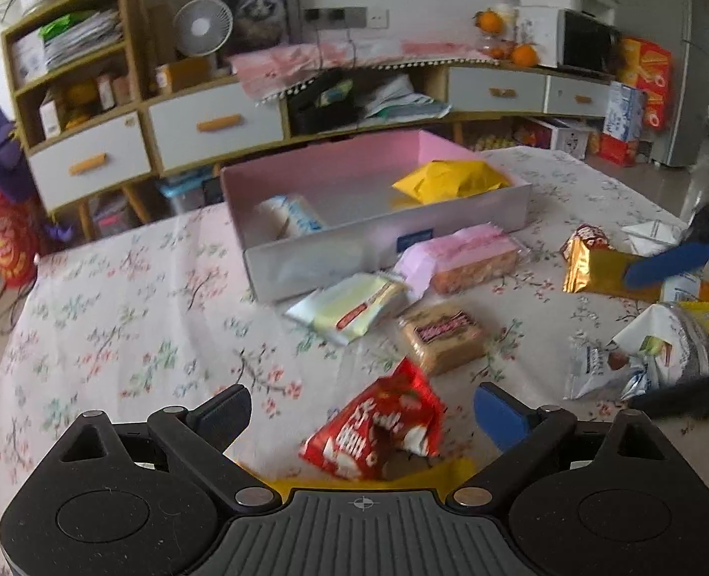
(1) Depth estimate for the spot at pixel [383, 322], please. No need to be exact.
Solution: The depth is 24 cm.
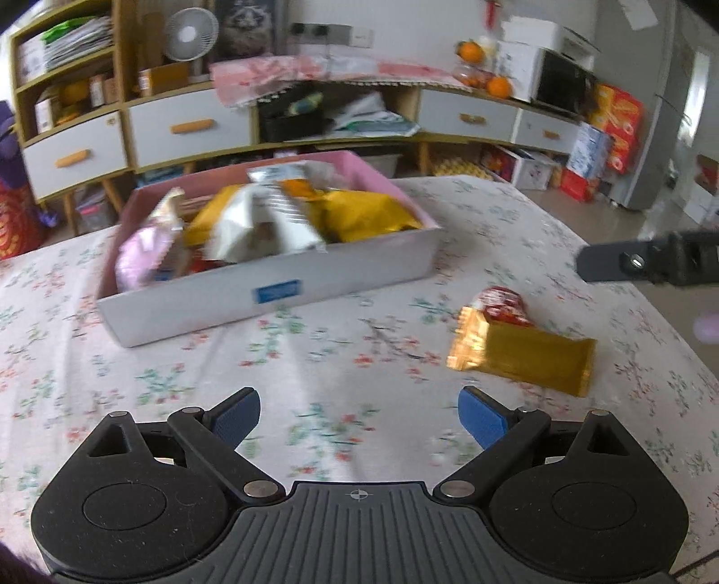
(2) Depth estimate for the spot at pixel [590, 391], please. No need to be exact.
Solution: The depth is 20 cm.
